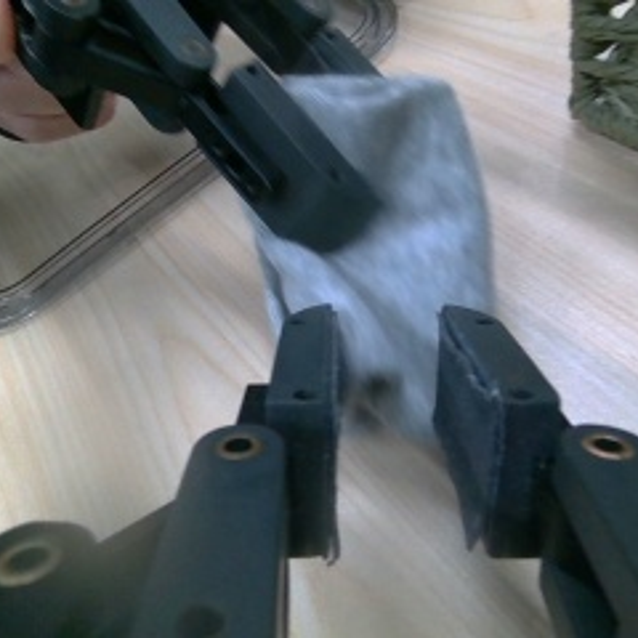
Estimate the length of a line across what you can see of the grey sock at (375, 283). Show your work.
Physical size ≈ 7.2 cm
Endpoints: (360, 78), (385, 421)
Size in pixels = sqrt((385 - 360)^2 + (421 - 78)^2) = 344 px
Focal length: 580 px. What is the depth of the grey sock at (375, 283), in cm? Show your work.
Distance from the camera = focal length * physical size / size in pixels = 580 * 7.2 / 344 = 12.1 cm
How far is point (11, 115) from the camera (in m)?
0.17
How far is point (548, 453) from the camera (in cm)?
7.2
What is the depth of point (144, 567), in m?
0.06
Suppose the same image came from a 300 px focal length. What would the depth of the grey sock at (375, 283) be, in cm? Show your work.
Distance from the camera = focal length * physical size / size in pixels = 300 * 7.2 / 344 = 6.3 cm
